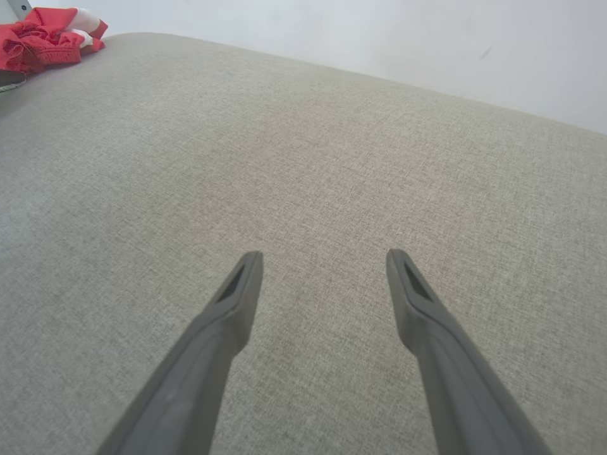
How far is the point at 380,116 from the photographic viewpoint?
0.862 feet

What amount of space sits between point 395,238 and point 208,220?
11.1cm

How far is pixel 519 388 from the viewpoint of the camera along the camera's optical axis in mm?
111

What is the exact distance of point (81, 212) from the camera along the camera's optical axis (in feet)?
0.704

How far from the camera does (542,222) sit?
16.7 centimetres

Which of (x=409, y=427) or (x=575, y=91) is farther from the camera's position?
(x=575, y=91)

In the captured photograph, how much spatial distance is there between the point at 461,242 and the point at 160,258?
6.57 inches

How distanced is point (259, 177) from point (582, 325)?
197 millimetres

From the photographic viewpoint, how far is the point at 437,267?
0.152 meters

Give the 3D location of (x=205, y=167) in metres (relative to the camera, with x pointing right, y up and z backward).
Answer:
(-0.067, 0.041, -0.228)

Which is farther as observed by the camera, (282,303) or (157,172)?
(157,172)

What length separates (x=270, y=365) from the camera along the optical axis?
0.437ft

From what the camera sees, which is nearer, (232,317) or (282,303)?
(232,317)

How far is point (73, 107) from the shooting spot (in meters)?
0.320

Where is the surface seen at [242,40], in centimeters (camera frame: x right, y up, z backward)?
(-11.3, 35.2, -62.0)

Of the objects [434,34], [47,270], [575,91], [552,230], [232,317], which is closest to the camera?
[232,317]

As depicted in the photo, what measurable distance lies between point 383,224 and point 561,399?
0.114 meters

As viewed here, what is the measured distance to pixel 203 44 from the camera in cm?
43.7

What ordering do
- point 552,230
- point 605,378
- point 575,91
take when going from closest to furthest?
1. point 605,378
2. point 552,230
3. point 575,91

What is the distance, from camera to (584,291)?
0.443 feet

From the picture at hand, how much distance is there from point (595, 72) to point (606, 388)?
0.404 metres

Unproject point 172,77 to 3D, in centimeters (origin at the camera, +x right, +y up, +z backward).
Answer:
(-13.6, 15.6, -34.8)

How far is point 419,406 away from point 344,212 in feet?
0.360
